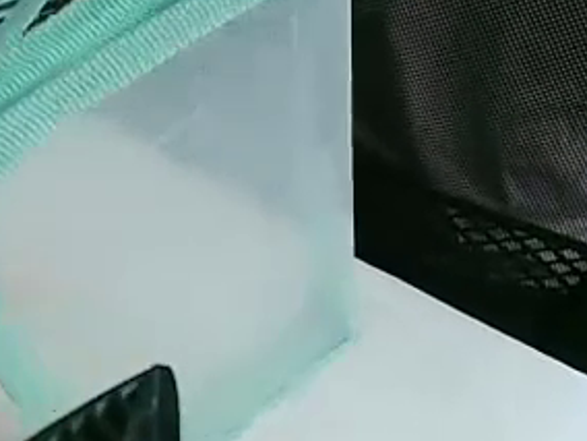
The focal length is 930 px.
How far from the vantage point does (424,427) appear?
47.4 cm

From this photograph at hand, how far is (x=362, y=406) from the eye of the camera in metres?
0.471

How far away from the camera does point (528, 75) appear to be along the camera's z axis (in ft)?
2.401

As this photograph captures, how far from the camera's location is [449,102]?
77.5 cm

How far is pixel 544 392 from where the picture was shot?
0.530 m

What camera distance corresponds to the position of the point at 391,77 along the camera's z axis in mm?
790

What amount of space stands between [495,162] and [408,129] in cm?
7.8

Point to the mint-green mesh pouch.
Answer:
[162,206]

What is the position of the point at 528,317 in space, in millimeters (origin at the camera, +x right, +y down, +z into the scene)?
(204, 85, 824)

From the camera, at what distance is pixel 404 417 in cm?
47.4

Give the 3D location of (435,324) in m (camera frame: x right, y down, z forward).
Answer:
(0.083, 0.061, 0.552)

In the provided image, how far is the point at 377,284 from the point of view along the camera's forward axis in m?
0.567
